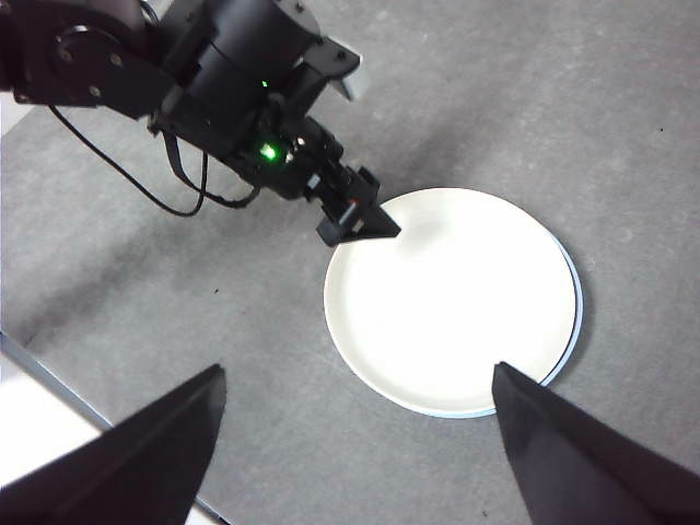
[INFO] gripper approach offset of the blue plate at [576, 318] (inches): 9.7
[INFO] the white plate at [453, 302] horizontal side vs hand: right
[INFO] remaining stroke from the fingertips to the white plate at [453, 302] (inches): 11.3
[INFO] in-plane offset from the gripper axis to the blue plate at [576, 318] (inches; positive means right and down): 6.8, 4.5
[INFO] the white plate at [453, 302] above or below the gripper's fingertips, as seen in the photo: above
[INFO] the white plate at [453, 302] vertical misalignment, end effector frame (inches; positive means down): 4.7
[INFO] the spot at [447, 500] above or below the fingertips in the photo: below
